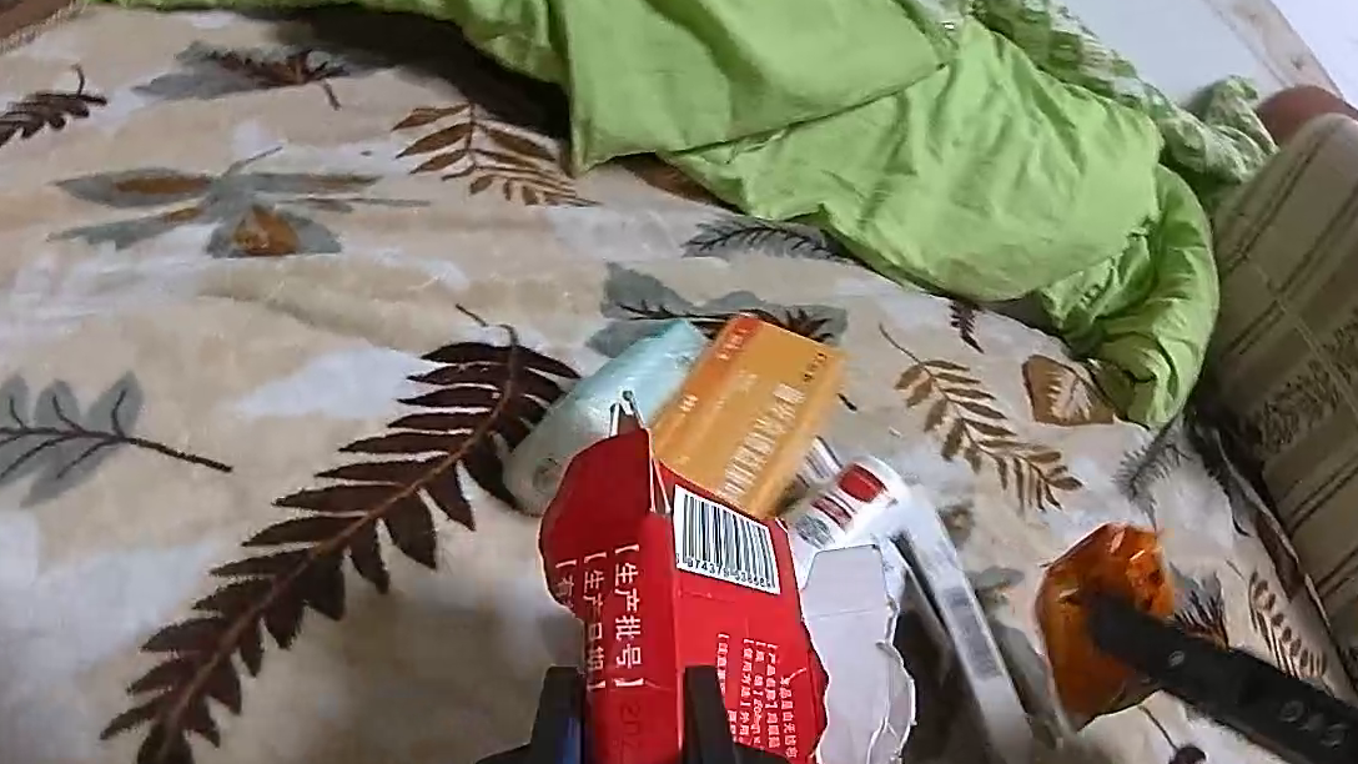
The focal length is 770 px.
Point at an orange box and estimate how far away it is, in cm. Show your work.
Position in the image: (749, 411)
Opposite edges: (689, 376), (811, 442)
Span in the image = √((811 - 689)² + (442 - 376)²) = 139 px
True span ≈ 4.9 cm
Depth = focal length × true span / span in the image = 770 × 4.9 / 139 = 27.1 cm
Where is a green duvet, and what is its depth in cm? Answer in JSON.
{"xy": [749, 0], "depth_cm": 44.3}
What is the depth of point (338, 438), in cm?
23.8
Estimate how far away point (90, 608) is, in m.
0.161
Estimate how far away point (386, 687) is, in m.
0.188
